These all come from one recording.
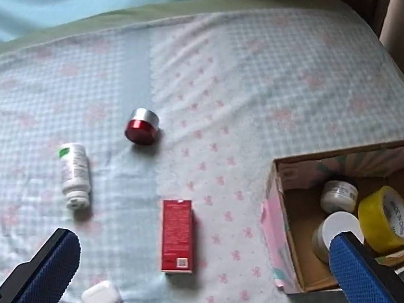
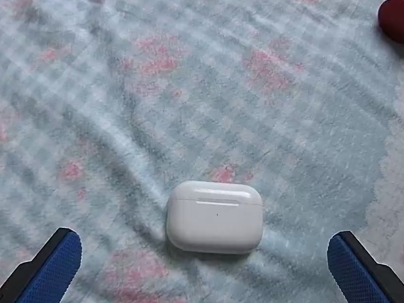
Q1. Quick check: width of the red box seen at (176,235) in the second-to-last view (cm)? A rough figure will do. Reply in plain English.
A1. Probably around 5 centimeters.

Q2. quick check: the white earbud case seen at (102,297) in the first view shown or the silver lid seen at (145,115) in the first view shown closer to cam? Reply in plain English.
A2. The white earbud case, by the look of it.

